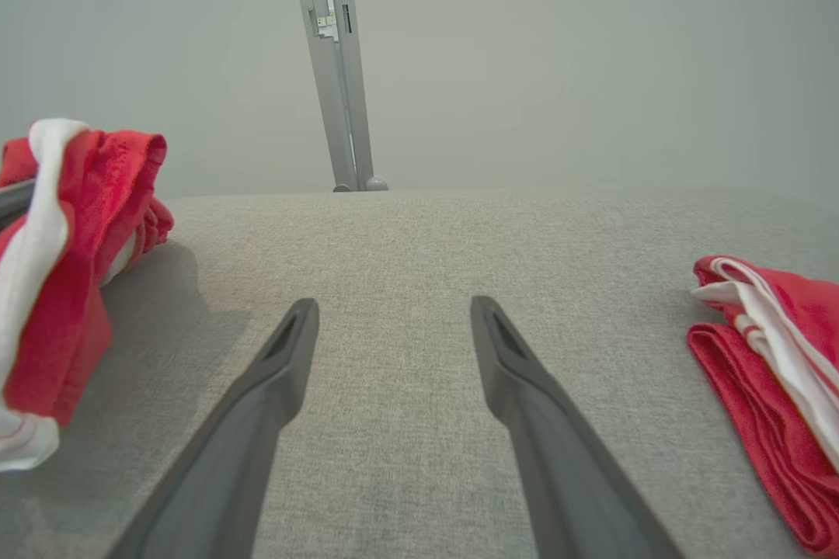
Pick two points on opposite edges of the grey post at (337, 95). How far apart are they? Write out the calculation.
Real span ≈ 7.0 cm
Opposite edges: (319, 99), (365, 91)
Span in the image = √((365 − 319)² + (99 − 91)²) = 47 px
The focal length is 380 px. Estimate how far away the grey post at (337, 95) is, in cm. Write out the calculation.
Distance = focal length × real span / span in the image = 380 × 7.0 / 47 = 56.6 cm
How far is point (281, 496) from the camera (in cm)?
15.3
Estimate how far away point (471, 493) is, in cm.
14.7
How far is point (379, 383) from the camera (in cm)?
18.6
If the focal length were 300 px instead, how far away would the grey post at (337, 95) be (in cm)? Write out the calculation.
Distance = focal length × real span / span in the image = 300 × 7.0 / 47 = 44.7 cm
